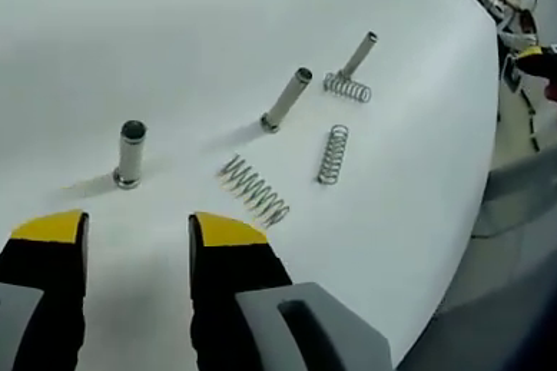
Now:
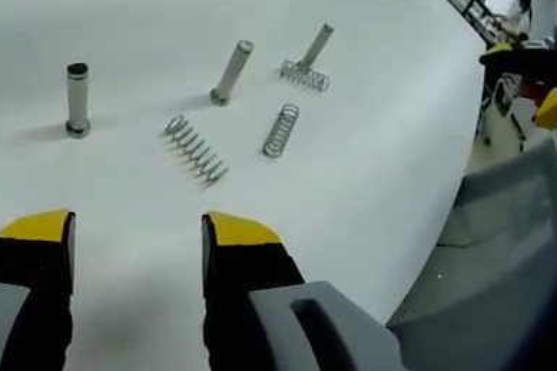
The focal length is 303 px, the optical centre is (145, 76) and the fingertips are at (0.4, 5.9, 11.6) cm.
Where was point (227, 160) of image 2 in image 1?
[284, 195]
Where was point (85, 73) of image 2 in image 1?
[142, 136]
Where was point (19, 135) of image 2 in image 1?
[66, 190]
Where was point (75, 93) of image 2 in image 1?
[129, 155]
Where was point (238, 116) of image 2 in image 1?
[289, 143]
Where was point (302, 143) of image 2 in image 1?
[352, 167]
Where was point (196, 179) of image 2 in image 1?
[258, 219]
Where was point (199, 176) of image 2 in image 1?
[261, 216]
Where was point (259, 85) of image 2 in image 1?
[305, 102]
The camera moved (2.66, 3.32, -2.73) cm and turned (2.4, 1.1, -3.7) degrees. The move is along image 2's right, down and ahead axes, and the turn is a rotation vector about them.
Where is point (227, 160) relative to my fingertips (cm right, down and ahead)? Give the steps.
Match in image 1: (284, 195)
Lens distortion: too large to triangulate
Estimated depth ≈ 20.1 cm
Right of the camera ≈ 5.8 cm
Down from the camera ≈ 5.9 cm
Offset = (right, down, depth) - fingertips = (5.8, 5.9, 20.1) - (0.4, 5.9, 11.6) = (5.4, 0.0, 8.5) cm
Would closing now pinch that exact spot? no
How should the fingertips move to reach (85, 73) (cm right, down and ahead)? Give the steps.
Match in image 1: (142, 136)
Lens distortion: small
Without the rotation = (142, 136) rotated by (-2.4, -1.1, 3.7) degrees = (132, 149)
Disparity in y = 149 - 73 = 76 px
Pixels from centre = 149 - 76 = 73 px
Depth = (focal length × move down - pixels from centre × move ahead) / disparity = (303 × 3.32 - 73 × (-2.73)) / 76 = (1005.96 - (-199.29)) / 76 = 1205.25 / 76 = 15.9 cm
Right of the camera = (x - centre x) × depth / focal length = (85 - 145) × 15.9 / 303 = -3.1 cm
Down from the camera = (y - centre y) × depth / focal length = (73 - 76) × 15.9 / 303 = -0.2 cm
Offset = (right, down, depth) - fingertips = (-3.1, -0.2, 15.9) - (0.4, 5.9, 11.6) = (-3.5, -6.1, 4.3) cm
Would closing now pinch that exact spot? no
